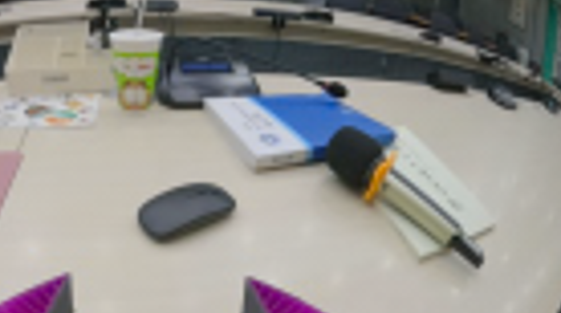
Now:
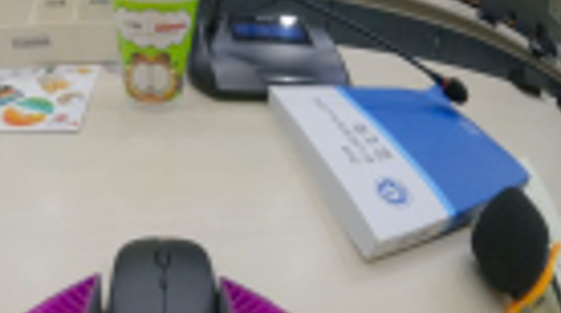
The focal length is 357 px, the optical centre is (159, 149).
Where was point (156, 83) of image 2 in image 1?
[138, 98]
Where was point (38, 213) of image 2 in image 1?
[82, 159]
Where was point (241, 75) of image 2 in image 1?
[188, 93]
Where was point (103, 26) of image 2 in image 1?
[102, 68]
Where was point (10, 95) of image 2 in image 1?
[46, 110]
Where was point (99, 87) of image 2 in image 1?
[102, 104]
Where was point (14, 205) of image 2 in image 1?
[67, 157]
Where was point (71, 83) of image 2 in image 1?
[83, 102]
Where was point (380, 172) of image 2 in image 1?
[264, 132]
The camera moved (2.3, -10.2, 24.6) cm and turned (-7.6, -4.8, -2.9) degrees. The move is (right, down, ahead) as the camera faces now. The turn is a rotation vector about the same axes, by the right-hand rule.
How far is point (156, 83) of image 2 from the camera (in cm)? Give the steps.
Match in image 1: (138, 98)
Lens distortion: small
Corrected for the turn = (138, 98) rotated by (7.6, 4.8, 2.9) degrees = (172, 48)
Parallax in y = 48 - 83 = -35 px
Pixels from centre = 48 - 149 = -101 px
Depth = (focal length * move down - pixels from centre * move ahead) / parallax = (357 * (-10.2) - (-101) * 24.6) / (-35) = (-3641.4 - (-2484.6)) / (-35) = -1156.8 / (-35) = 33.1 cm
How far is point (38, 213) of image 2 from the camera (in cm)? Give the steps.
Match in image 1: (82, 159)
Lens distortion: too large to triangulate
Estimated depth ~ 24.6 cm
